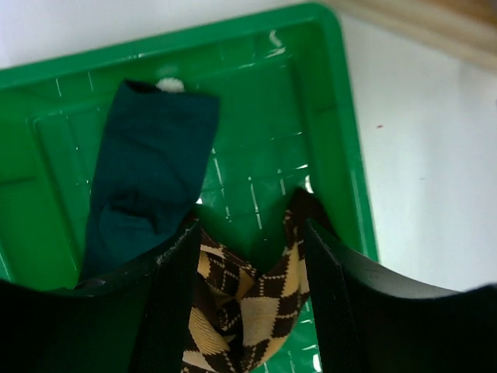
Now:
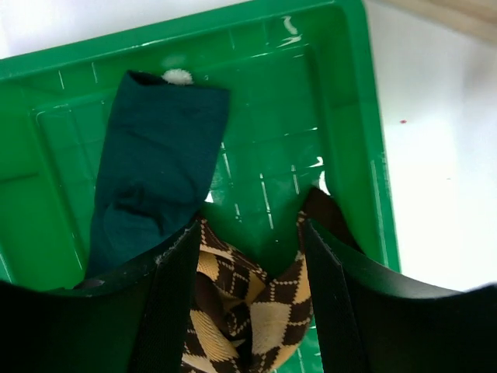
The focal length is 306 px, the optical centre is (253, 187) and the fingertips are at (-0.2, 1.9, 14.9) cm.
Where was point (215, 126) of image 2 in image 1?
[206, 131]
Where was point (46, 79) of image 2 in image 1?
[44, 87]
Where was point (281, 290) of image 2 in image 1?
[270, 284]
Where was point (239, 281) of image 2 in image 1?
[230, 279]
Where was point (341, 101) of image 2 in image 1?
[322, 107]
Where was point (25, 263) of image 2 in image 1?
[23, 263]
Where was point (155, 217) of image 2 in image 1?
[149, 217]
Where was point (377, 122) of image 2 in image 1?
[354, 126]
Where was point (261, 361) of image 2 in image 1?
[251, 353]
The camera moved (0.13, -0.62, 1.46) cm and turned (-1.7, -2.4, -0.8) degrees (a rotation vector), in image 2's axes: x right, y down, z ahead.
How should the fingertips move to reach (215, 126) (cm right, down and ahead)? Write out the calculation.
Same point in image 1: (206, 131)
Lens distortion: small
Without the rotation = (206, 131) rotated by (1.7, 2.4, 0.8) degrees = (220, 121)
Shift in x = 220 - 215 = 5 px, too small to triangulate
Estimated depth: about 21.9 cm
Right of the camera = (x - centre x) * depth / focal length = (215 - 253) * 21.9 / 306 = -2.7 cm
Down from the camera = (y - centre y) * depth / focal length = (126 - 187) * 21.9 / 306 = -4.4 cm
From the fingertips = (right, down, depth) - fingertips = (-2.7, -4.4, 21.9) - (-0.2, 1.9, 14.9) = (-2.5, -6.3, 7.0) cm
Would closing now pinch that exact spot? no
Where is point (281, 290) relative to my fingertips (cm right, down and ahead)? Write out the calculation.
Same point in image 1: (270, 284)
Lens distortion: small
Without the rotation = (270, 284) rotated by (1.7, 2.4, 0.8) degrees = (281, 275)
Shift in y = 275 - 290 = -15 px
Pixels from centre = 275 - 187 = 88 px
Depth = (focal length * move down - pixels from centre * move ahead) / shift = (306 * (-0.62) - 88 * 1.46) / (-15) = (-189.72 - 128.48) / (-15) = -318.2 / (-15) = 21.2 cm
Right of the camera = (x - centre x) * depth / focal length = (281 - 253) * 21.2 / 306 = 1.9 cm
Down from the camera = (y - centre y) * depth / focal length = (290 - 187) * 21.2 / 306 = 7.1 cm
From the fingertips = (right, down, depth) - fingertips = (1.9, 7.1, 21.2) - (-0.2, 1.9, 14.9) = (2.1, 5.2, 6.3) cm
Would closing now pinch that exact spot? no
